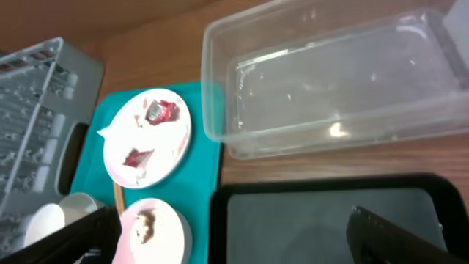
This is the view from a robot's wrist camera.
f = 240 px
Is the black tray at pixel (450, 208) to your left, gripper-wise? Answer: no
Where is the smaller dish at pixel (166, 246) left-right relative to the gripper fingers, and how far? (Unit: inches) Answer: My estimate is 3.8in to the left.
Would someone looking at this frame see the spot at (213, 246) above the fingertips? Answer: No.
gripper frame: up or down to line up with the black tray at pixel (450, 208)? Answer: Move the gripper down.
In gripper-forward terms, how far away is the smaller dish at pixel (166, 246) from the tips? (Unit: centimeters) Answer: Close to 16.7cm.
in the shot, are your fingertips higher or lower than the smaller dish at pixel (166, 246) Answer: In the shot, the fingertips appear higher than the smaller dish at pixel (166, 246).
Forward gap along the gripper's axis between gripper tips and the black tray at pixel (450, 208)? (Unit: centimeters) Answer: Close to 11.8cm.
